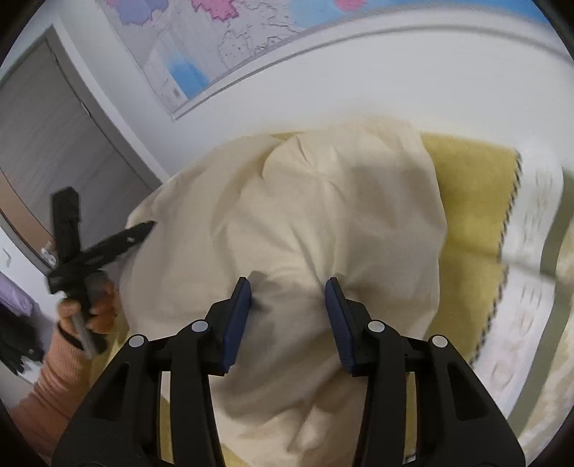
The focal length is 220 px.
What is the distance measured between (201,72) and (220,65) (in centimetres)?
5.3

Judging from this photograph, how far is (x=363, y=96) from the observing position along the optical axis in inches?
6.18

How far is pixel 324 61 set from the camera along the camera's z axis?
148 millimetres

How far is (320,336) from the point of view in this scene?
3.99 inches

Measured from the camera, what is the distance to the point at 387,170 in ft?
0.417

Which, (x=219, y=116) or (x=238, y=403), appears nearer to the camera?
(x=238, y=403)

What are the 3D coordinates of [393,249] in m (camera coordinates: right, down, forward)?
(0.059, 0.010, 0.114)

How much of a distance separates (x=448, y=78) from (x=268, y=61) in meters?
0.172

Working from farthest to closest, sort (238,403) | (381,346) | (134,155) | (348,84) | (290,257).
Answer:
(134,155)
(348,84)
(290,257)
(238,403)
(381,346)

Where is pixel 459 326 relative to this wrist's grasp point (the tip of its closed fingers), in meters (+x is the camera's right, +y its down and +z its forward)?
(0.143, 0.043, 0.004)

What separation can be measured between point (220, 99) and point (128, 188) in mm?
1012

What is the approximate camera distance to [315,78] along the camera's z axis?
0.560ft

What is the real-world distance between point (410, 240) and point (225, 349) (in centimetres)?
11.0

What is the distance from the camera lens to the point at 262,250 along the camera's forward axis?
13.2 centimetres

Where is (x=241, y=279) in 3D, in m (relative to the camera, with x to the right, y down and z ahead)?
(-0.025, 0.025, 0.112)

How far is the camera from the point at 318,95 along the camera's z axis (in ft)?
0.612

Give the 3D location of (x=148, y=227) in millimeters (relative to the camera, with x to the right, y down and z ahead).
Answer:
(-152, -5, 205)

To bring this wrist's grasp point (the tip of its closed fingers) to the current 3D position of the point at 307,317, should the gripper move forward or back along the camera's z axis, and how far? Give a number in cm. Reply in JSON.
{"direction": "back", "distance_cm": 2.2}

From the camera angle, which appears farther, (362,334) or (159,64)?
(159,64)

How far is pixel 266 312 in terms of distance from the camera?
11.1 cm

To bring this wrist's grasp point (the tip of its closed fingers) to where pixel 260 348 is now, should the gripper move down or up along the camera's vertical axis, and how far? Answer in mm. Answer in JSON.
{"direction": "down", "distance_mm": 22}

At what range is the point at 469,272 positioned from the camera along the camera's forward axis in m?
0.137

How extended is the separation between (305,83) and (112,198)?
118.8 centimetres

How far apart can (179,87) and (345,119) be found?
321 millimetres

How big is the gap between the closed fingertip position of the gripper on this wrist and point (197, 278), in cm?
6.4

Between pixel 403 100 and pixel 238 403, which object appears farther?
pixel 403 100

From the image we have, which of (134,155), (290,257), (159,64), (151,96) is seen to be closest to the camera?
(290,257)
